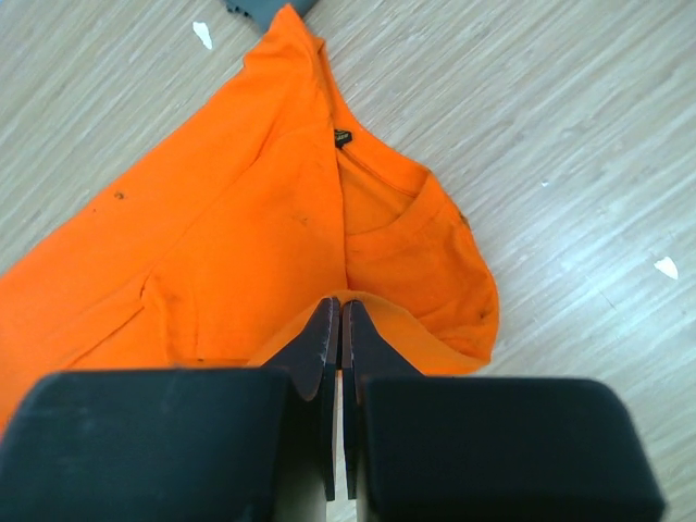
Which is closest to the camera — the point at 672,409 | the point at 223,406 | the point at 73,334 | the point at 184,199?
the point at 223,406

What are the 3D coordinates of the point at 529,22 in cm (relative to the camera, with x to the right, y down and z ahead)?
(12.1, -16.1, 28.5)

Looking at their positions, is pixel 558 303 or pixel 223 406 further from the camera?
pixel 558 303

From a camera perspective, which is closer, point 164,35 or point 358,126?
point 358,126

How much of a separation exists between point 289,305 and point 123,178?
0.595ft

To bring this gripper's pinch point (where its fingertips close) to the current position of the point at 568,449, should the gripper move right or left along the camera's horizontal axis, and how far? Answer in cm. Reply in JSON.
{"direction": "right", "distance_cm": 1.9}

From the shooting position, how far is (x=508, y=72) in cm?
28.7

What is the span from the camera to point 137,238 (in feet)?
1.146

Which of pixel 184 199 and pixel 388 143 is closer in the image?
pixel 388 143

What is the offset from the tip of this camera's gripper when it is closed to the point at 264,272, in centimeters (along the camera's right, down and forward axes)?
(-6.1, -0.9, 17.3)

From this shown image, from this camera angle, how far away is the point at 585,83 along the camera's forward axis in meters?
0.275

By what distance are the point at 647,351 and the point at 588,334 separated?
35mm

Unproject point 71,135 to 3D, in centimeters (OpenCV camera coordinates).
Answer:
(-25.2, -11.3, 38.1)

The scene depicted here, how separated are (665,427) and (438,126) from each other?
0.787ft

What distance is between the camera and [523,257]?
0.282m

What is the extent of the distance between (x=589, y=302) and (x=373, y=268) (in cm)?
14.3

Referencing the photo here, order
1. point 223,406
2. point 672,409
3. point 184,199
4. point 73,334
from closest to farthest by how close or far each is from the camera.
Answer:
point 223,406
point 672,409
point 184,199
point 73,334

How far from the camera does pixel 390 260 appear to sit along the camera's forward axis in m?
0.302

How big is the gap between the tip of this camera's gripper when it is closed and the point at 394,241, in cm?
15.8

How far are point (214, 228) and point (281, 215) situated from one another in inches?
2.21

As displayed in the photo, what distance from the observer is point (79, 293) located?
1.198 feet

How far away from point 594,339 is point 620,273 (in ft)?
0.148

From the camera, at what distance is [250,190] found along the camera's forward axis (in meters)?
0.323

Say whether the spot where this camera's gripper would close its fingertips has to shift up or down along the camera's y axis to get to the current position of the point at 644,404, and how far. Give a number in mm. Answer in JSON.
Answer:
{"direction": "down", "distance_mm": 71}

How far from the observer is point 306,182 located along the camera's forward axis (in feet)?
1.023

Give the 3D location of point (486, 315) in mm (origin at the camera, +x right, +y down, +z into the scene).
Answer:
(90, 37, 281)

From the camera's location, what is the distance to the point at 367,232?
30.7cm
